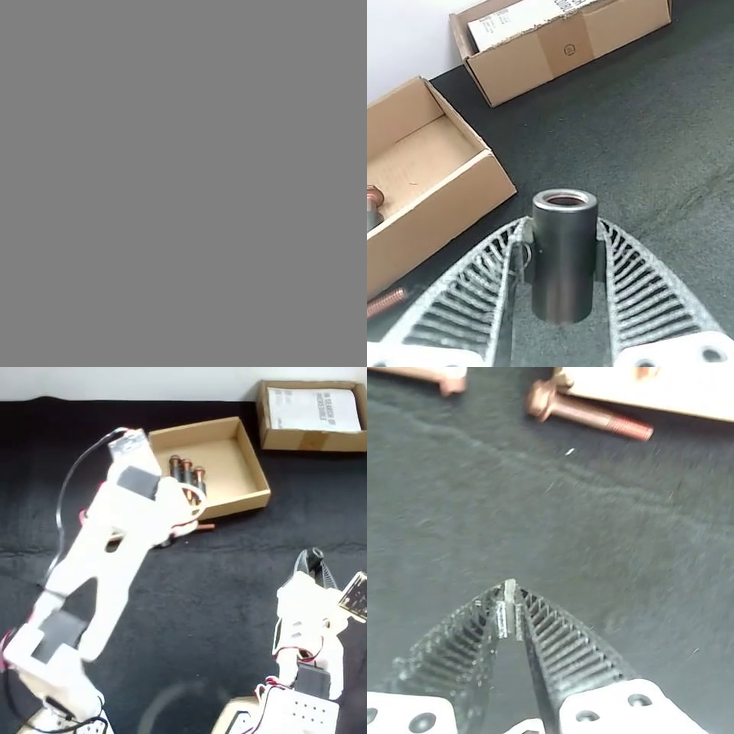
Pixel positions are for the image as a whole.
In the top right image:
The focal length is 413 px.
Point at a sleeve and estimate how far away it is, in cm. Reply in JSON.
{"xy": [564, 262], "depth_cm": 12.0}
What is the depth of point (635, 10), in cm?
36.2
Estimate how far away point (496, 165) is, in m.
0.27
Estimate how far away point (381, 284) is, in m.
0.26
